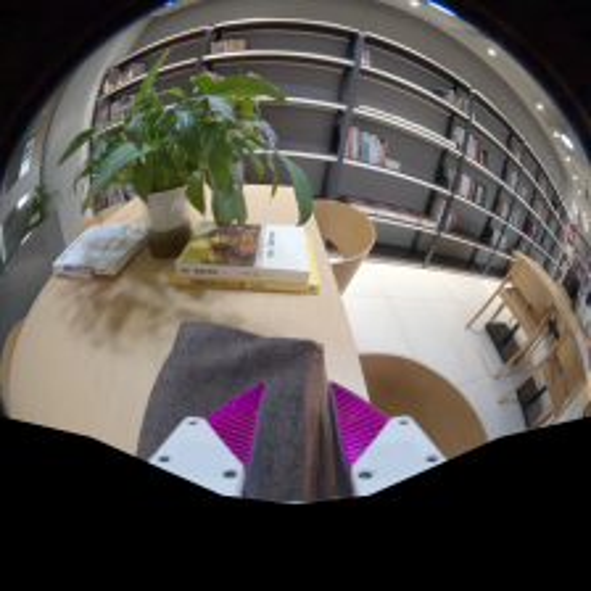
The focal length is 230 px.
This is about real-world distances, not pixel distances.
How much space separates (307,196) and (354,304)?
135.9 centimetres

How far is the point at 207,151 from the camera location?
0.185 m

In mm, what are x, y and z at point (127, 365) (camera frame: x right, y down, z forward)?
(-208, 87, 217)

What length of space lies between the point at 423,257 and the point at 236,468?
2.513 meters

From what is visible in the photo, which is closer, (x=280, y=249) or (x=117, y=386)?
(x=117, y=386)

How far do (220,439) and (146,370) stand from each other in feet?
0.661

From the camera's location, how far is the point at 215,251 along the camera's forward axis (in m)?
0.352

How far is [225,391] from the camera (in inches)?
7.30

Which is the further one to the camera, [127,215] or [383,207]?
[383,207]

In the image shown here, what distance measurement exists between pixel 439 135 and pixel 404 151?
0.417 metres

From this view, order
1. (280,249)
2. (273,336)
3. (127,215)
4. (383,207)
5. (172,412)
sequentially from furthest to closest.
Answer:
(383,207) > (127,215) > (280,249) > (273,336) > (172,412)

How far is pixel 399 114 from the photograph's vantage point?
1.325m

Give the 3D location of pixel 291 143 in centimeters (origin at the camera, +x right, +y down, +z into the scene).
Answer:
(-3.7, -121.4, 157.1)

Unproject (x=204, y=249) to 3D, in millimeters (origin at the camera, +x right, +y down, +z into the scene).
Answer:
(-150, -74, 353)

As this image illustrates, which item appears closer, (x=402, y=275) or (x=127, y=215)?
(x=127, y=215)

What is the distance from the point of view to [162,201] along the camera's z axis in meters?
0.321

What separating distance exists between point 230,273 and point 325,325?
0.520 ft

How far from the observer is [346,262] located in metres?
0.528

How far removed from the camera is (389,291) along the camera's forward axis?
5.468 feet

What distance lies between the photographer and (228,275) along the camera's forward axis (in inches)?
13.22

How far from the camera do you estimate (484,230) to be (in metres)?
2.039

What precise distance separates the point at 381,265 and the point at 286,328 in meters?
1.845

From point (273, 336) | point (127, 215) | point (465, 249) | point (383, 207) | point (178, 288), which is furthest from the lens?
point (465, 249)
